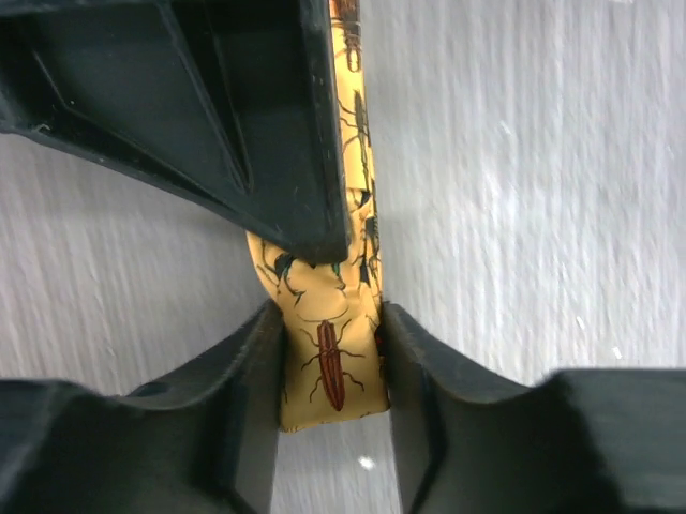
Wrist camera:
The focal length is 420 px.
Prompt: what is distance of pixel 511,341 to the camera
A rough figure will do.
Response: 6 in

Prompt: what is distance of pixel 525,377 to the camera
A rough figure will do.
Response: 6 in

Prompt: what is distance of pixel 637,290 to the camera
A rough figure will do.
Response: 6 in

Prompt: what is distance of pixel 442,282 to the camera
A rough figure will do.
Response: 6 in

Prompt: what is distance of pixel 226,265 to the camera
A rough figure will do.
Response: 6 in

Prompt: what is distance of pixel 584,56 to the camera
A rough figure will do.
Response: 5 in

